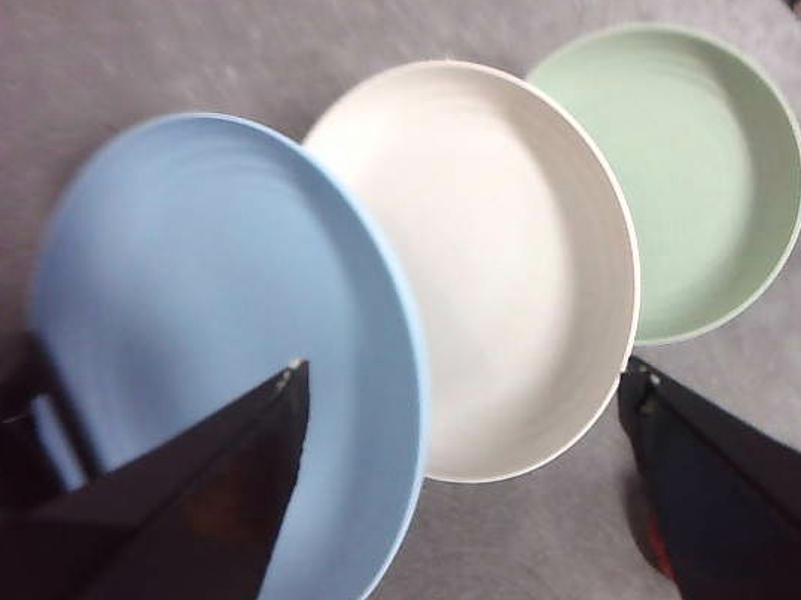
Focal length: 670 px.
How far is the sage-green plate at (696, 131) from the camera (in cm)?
40.1
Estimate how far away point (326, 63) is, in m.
0.50
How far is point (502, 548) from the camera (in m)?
0.37
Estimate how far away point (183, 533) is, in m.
0.09
